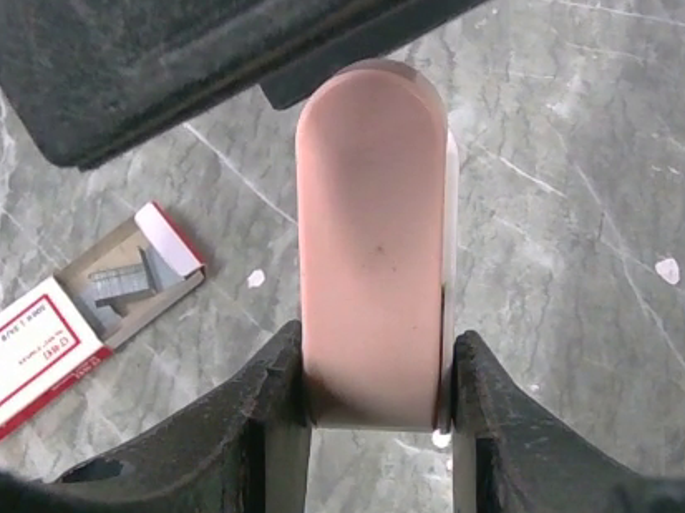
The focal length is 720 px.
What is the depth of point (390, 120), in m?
0.105
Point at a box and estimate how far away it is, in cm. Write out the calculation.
Pixel: (68, 322)
Edge pixels: (22, 296), (83, 376)
Span in the image = sqrt((83 - 22)^2 + (376 - 296)^2) = 101 px
Actual span ≈ 4.0 cm
Depth = focal length * actual span / span in the image = 720 * 4.0 / 101 = 28.5 cm
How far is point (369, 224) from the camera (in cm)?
10.9
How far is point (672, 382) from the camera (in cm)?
25.8
